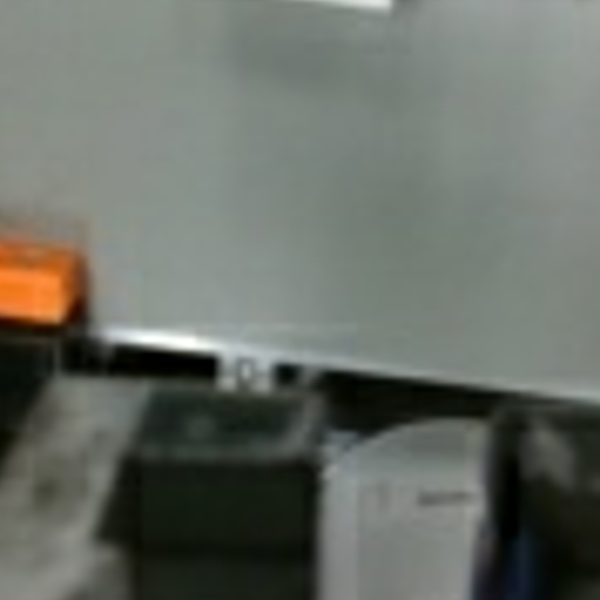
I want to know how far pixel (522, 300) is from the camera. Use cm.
Depth: 27.2 centimetres.
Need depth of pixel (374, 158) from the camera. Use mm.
That's 260 millimetres.
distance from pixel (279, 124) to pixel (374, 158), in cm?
approx 2.5 centimetres
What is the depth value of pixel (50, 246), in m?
Around 0.283 metres.
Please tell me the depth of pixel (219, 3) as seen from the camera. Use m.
Roughly 0.247 metres.
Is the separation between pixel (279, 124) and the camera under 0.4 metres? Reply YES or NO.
YES
